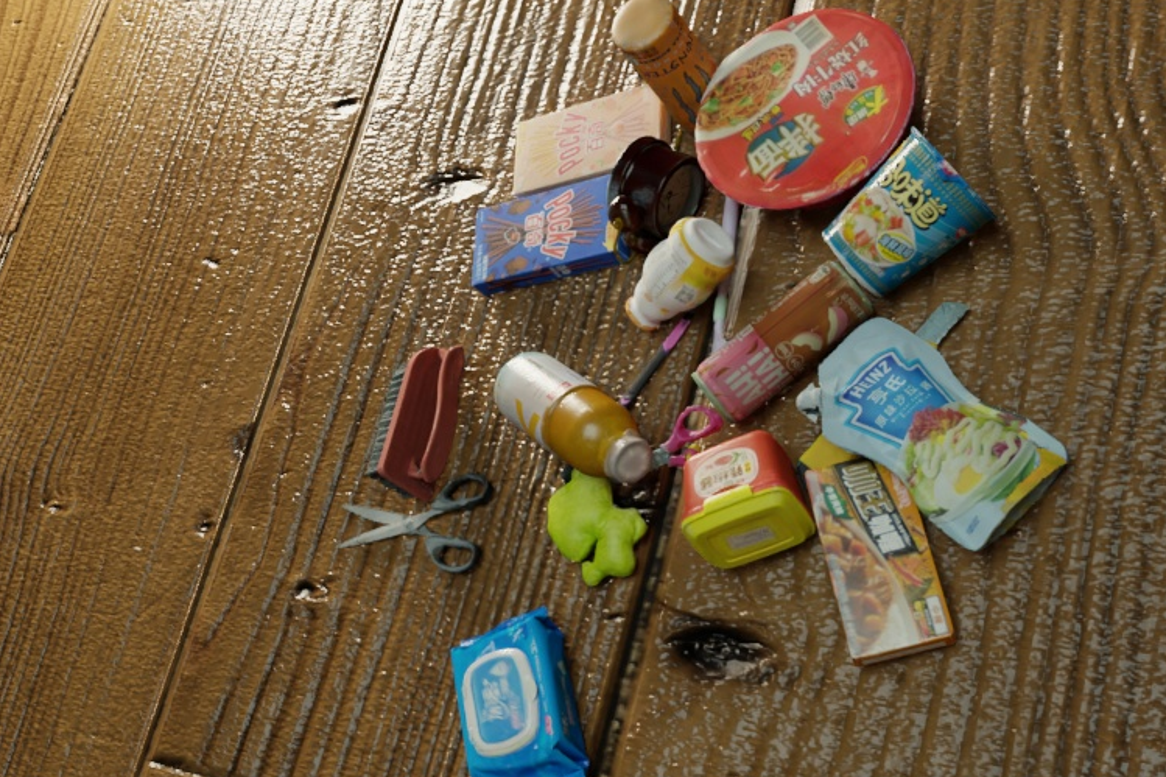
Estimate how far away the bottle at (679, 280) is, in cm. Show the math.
Opposite edges: (721, 226), (636, 324)
True size parallel to the image plane ≈ 11.0 cm
Size in pixels = √((721 − 636)² + (324 − 226)²) = 130 px
Focal length ≈ 1430 px
Depth = focal length × true size / size in pixels = 1430 × 11.0 / 130 = 121.0 cm
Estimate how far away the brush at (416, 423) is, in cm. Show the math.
Opposite edges: (458, 346), (400, 492)
True size parallel to the image plane ≈ 14.2 cm
Size in pixels = √((458 − 400)² + (492 − 346)²) = 157 px
Depth = focal length × true size / size in pixels = 1430 × 14.2 / 157 = 129.3 cm
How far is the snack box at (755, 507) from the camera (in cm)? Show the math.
Opposite edges: (681, 528), (799, 482)
True size parallel to the image plane ≈ 9.9 cm
Size in pixels = √((799 − 681)² + (528 − 482)²) = 127 px
Depth = focal length × true size / size in pixels = 1430 × 9.9 / 127 = 111.5 cm
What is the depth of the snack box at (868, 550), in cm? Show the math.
Opposite edges: (819, 437), (876, 662)
True size parallel to the image plane ≈ 17.2 cm
Size in pixels = √((876 − 819)² + (662 − 437)²) = 232 px
Depth = focal length × true size / size in pixels = 1430 × 17.2 / 232 = 106.0 cm
